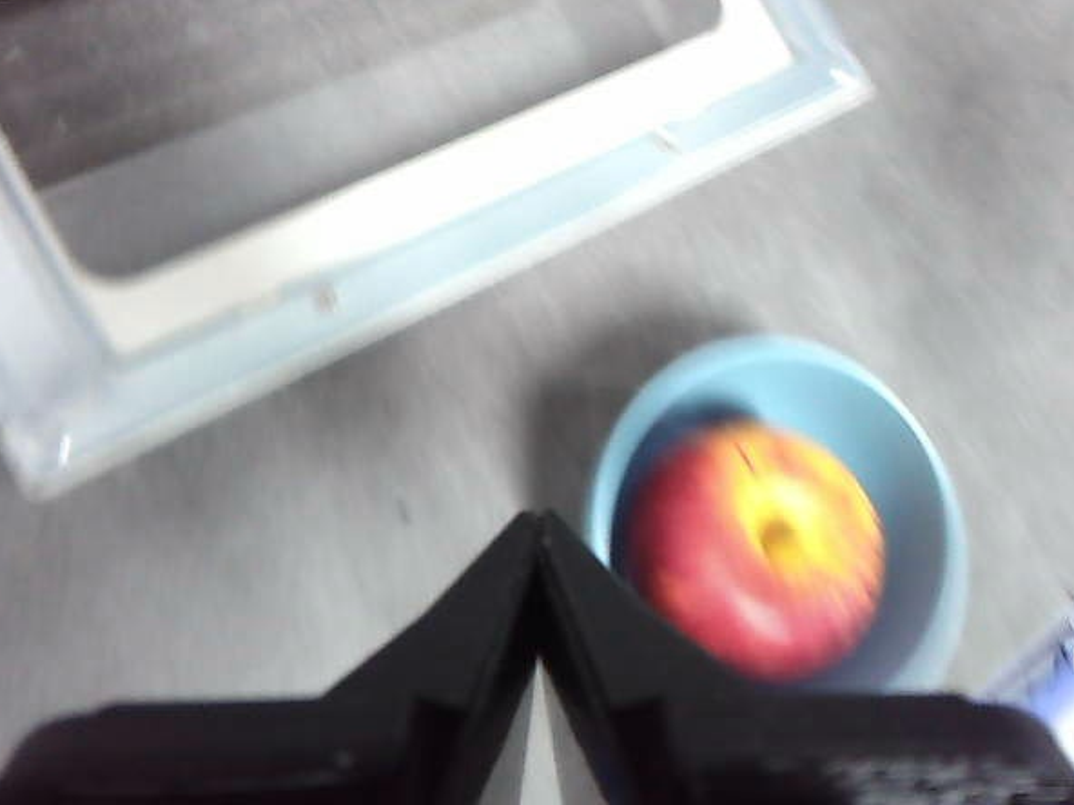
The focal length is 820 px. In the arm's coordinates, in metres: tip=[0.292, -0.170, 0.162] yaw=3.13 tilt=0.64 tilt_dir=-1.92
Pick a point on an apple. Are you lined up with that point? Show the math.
Apple: pixel (753, 541)
Spot straight below the gripper: (426, 573)
Offset right in the picture ≈ 0.086 m
Offset up in the picture ≈ 0.009 m
Picture right, in the arm's axes = (cos(yaw), sin(yaw)) = (cos(3.13), sin(3.13)) = (-1.000, 0.012)
Picture up, in the arm's axes = (-sin(yaw), cos(yaw)) = (-0.012, -1.000)
Move = offset right × picture right + offset up × picture up = 0.086 × (-1.000, 0.012) + 0.009 × (-0.012, -1.000) = (-0.086, -0.008) m
Goal = tip + move = (0.292, -0.170) + (-0.086, -0.008) = (0.206, -0.178) m
Length of the move = √((-0.086)² + (-0.008)²) = 0.086 m
Lined up (within 0.02 m)? 0.086 ≥ 0.02, so no
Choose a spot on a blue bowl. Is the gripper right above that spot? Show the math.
Blue bowl: pixel (799, 387)
Spot straight below the gripper: (426, 573)
Offset right in the picture ≈ 0.117 m
Offset up in the picture ≈ 0.060 m
Picture right, in the arm's axes = (cos(yaw), sin(yaw)) = (cos(3.13), sin(3.13)) = (-1.000, 0.012)
Picture up, in the arm's axes = (-sin(yaw), cos(yaw)) = (-0.012, -1.000)
Move = offset right × picture right + offset up × picture up = 0.117 × (-1.000, 0.012) + 0.060 × (-0.012, -1.000) = (-0.118, -0.059) m
Goal = tip + move = (0.292, -0.170) + (-0.118, -0.059) = (0.174, -0.229) m
Length of the move = √((-0.118)² + (-0.059)²) = 0.132 m
Lined up (within 0.02 m)? 0.132 ≥ 0.02, so no
